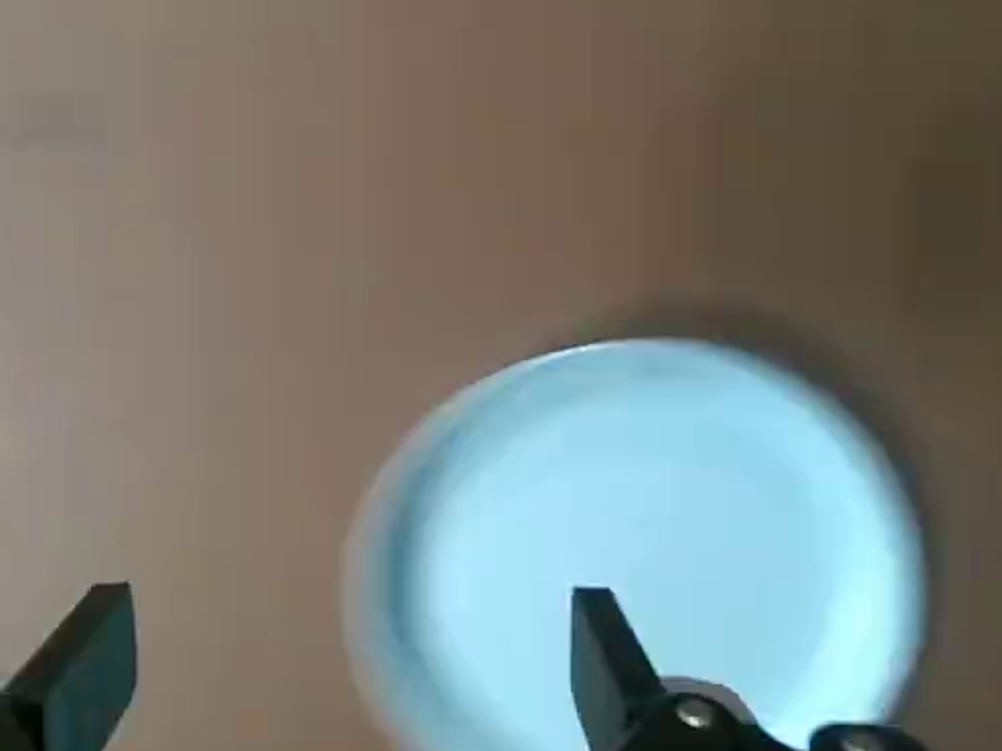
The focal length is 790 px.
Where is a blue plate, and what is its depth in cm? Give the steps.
Position in the image: (642, 543)
Edge pixels: (345, 624), (910, 497)
Size in pixels = √((910 − 345)² + (624 − 497)²) = 579 px
Actual size ≈ 21.1 cm
Distance = focal length × actual size ÷ size in pixels = 790 × 21.1 ÷ 579 = 28.8 cm
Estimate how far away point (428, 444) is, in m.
0.286
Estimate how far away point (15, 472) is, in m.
0.307
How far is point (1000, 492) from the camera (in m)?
0.273
